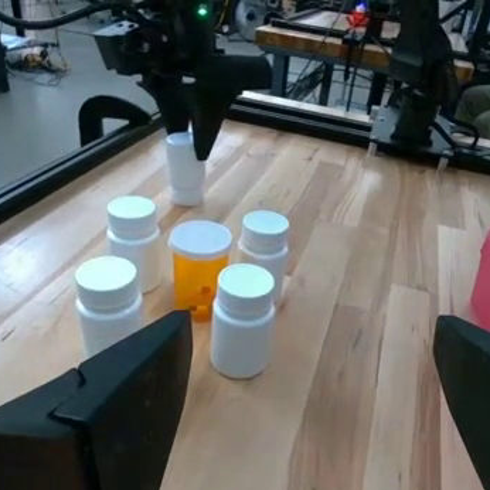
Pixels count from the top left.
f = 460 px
Query: Which way should the camera pan to push the pale pill bottle near (111, 303) out of the frame as quickly as possible: left or right?
Result: right
Query: To put the pale pill bottle near (111, 303) dead centre, is aiming the camera a bit more to the right the correct fix?
Result: no
